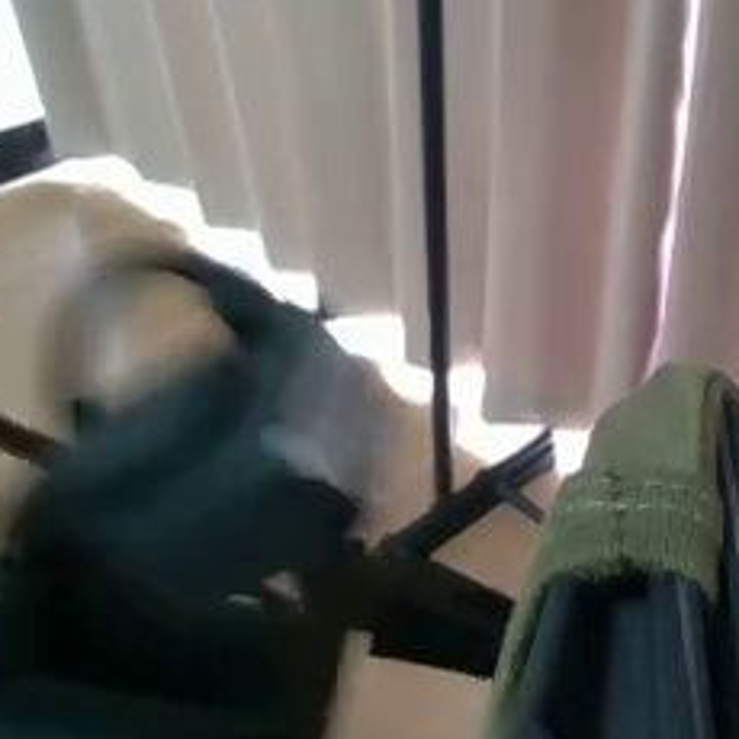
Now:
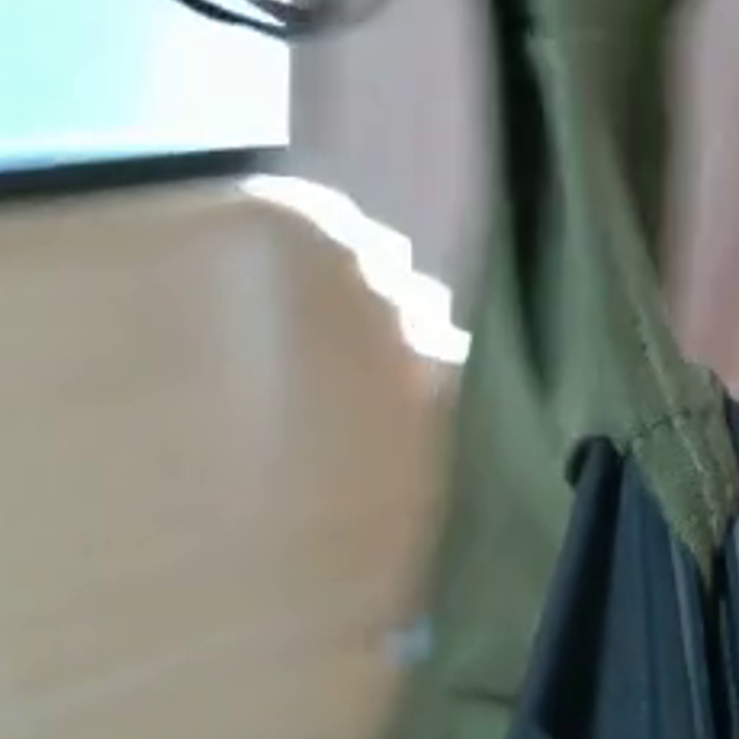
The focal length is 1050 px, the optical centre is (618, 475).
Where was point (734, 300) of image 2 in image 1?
[569, 181]
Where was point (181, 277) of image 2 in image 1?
out of view
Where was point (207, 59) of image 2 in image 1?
out of view
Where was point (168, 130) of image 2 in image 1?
out of view
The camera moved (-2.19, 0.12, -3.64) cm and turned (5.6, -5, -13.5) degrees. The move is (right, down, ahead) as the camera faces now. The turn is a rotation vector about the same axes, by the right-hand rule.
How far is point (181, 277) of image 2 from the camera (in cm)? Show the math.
Match in image 1: out of view, so can't triangulate
Estimated depth ≈ 176.0 cm
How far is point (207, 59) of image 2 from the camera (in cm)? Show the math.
Match in image 1: out of view, so can't triangulate
Estimated depth ≈ 190.9 cm
